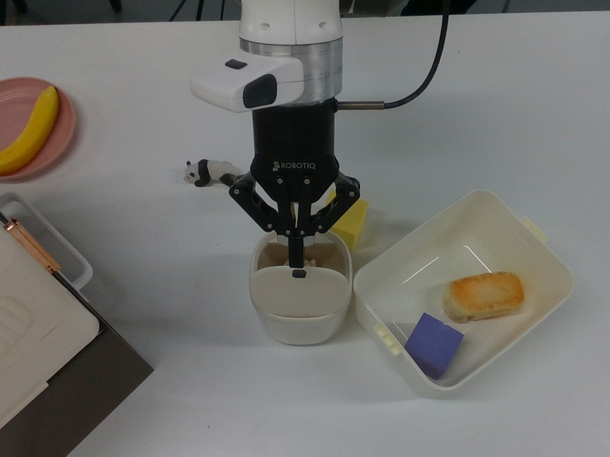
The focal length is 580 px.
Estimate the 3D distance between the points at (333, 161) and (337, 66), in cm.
9.0
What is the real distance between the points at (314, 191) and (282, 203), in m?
0.032
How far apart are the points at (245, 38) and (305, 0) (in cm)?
6.0
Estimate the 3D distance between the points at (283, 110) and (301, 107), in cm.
2.6
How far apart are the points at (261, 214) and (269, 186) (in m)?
0.030
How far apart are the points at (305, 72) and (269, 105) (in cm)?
6.5
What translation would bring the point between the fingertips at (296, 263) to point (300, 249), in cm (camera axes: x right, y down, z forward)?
0.5, -1.6, -2.1
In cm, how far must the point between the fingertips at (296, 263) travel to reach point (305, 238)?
3.6
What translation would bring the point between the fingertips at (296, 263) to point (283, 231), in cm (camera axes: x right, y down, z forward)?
-1.2, -3.4, -3.2
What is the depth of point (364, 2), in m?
0.545
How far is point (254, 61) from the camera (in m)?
0.462
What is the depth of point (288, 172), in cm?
54.7
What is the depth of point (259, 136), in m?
0.518
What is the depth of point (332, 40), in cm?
47.4
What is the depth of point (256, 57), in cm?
46.6
